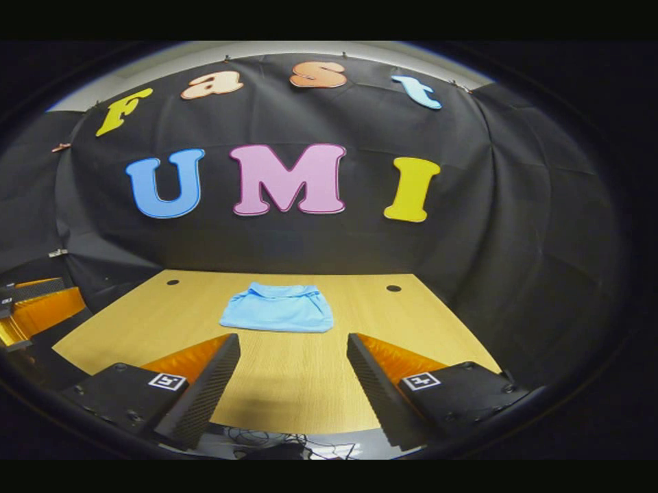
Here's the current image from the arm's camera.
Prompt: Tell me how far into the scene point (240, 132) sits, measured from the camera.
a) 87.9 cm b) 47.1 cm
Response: b

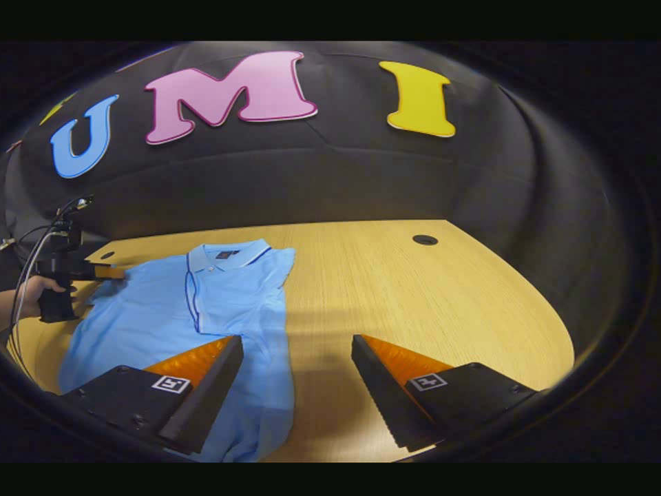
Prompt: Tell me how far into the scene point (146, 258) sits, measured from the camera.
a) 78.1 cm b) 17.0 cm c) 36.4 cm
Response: c

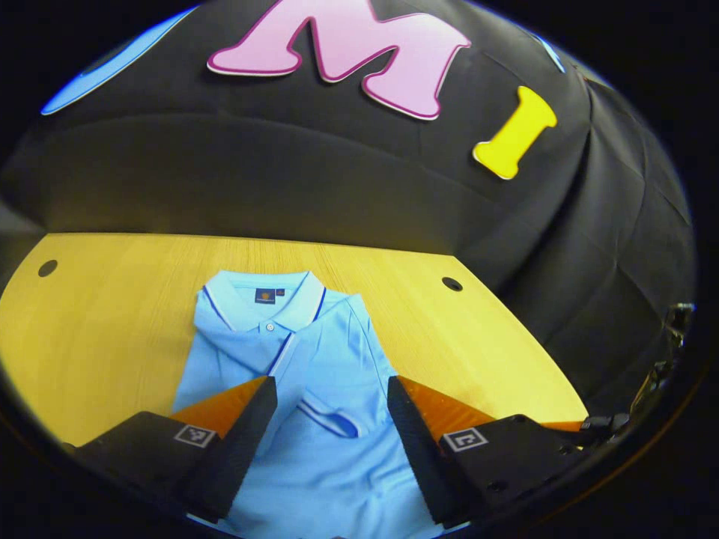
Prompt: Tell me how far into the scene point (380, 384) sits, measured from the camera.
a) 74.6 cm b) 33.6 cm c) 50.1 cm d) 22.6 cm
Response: d

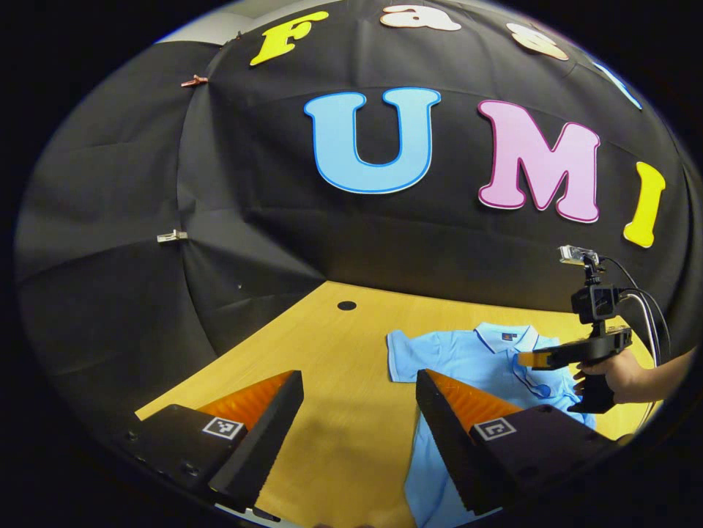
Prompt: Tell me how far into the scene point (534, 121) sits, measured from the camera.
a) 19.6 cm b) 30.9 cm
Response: b

